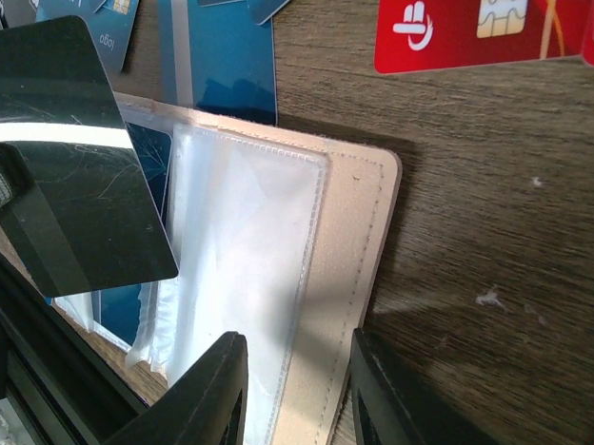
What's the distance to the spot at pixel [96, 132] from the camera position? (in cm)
about 11.0 centimeters
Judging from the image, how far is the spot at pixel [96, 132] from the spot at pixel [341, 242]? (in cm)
about 8.0 centimeters
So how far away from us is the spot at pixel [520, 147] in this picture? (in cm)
about 7.4 centimeters
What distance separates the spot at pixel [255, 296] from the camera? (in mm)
about 111 millimeters
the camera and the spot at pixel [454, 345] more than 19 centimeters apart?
no
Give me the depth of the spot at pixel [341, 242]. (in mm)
about 95 millimeters
